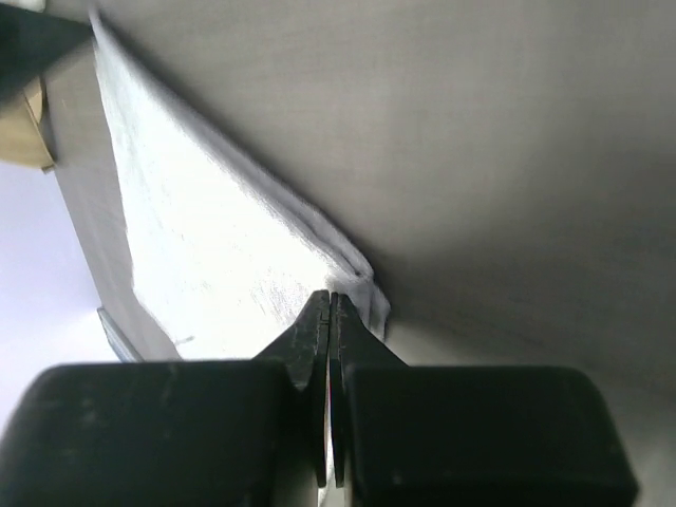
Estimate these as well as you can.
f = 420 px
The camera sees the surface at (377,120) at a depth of 11 centimetres.
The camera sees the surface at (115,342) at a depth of 73 centimetres.
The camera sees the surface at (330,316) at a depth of 12 centimetres.
